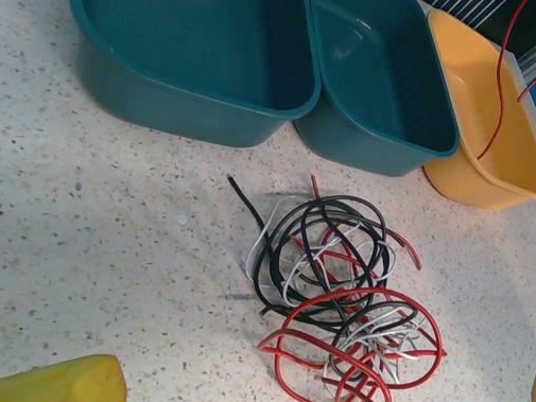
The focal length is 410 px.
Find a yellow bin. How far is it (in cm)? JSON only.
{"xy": [499, 181], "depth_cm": 41.0}
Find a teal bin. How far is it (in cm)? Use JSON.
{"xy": [381, 118], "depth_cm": 44.8}
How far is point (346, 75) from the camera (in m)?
0.442
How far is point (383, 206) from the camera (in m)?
0.398
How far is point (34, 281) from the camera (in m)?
0.216
